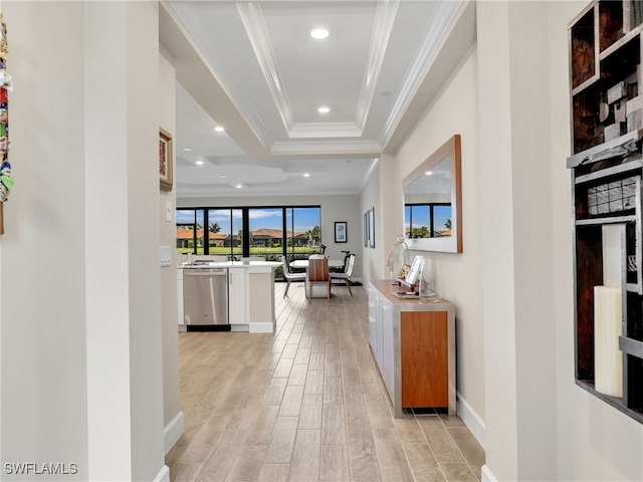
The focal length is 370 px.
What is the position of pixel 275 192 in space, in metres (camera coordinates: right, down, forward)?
(-1.39, -1.48, 11.08)

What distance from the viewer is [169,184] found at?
7.63ft

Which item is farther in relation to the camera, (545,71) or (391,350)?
(391,350)

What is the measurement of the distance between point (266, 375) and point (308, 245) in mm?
8166

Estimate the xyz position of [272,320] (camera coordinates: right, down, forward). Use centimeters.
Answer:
(-69, 113, 516)

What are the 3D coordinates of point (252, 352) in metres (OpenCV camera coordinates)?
(-0.78, 1.27, 4.13)

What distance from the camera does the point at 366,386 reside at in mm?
3094

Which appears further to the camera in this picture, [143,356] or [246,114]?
[246,114]

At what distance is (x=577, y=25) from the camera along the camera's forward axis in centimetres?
119

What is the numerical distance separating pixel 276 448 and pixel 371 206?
6084 millimetres

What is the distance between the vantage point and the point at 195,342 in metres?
4.59

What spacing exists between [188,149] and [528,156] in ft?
17.7

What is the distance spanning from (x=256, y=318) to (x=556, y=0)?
4587 mm

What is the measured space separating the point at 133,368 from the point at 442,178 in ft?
7.94

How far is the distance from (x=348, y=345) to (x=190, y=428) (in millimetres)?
2235

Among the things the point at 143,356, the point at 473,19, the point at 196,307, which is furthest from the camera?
the point at 196,307

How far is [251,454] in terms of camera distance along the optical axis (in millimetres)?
2107

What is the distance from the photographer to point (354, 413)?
102 inches

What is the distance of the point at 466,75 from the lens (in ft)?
7.93

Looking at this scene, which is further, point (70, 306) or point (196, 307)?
point (196, 307)

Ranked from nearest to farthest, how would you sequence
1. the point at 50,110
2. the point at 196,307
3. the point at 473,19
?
1. the point at 50,110
2. the point at 473,19
3. the point at 196,307

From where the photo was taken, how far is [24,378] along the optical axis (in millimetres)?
1254

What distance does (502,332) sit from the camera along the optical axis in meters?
1.62
